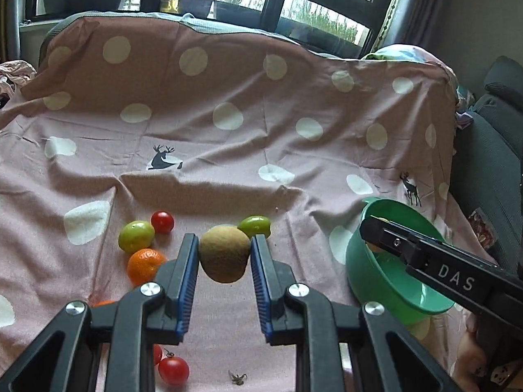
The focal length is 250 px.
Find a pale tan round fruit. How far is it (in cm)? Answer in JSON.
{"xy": [222, 244], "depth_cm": 10.8}
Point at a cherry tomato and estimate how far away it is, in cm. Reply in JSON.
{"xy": [172, 369], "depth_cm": 17.2}
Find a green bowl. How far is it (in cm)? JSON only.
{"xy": [375, 276], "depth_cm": 23.4}
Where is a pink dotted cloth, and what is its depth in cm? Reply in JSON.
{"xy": [140, 117], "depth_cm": 49.7}
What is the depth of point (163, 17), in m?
0.523
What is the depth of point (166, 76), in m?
0.535
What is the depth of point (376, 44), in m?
1.039
